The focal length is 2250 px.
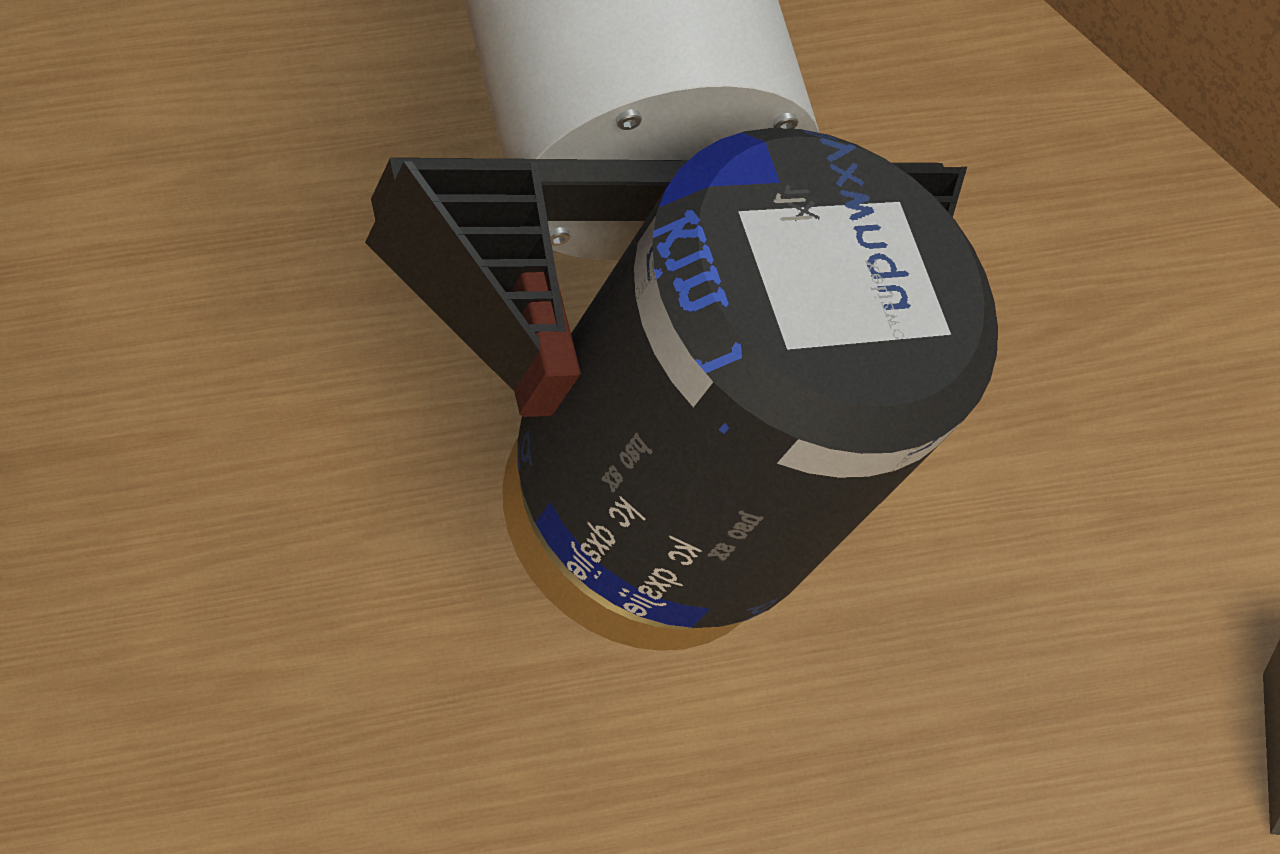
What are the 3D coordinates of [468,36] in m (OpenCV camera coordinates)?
(-0.056, -0.127, 0.730)

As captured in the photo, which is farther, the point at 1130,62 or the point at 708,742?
the point at 1130,62

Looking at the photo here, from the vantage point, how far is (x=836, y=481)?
391mm

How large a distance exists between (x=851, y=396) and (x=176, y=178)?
0.375 m

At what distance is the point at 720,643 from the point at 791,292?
0.238 metres

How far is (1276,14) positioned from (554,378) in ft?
1.049

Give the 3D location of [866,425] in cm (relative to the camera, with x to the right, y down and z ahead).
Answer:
(3.8, 0.0, 38.1)

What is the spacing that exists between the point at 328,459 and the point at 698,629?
0.716 feet

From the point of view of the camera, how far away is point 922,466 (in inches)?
25.14

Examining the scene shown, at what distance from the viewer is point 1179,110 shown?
704 mm

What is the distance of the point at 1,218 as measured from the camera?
69.3 cm

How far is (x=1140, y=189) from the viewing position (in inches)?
27.22

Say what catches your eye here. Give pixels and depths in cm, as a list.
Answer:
- jar [748, 388]: 37.7 cm

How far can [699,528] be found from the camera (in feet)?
1.342

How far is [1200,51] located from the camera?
2.228 ft

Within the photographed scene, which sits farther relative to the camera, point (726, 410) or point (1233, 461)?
point (1233, 461)

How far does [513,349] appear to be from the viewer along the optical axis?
420mm

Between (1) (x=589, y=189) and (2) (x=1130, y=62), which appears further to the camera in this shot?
(2) (x=1130, y=62)
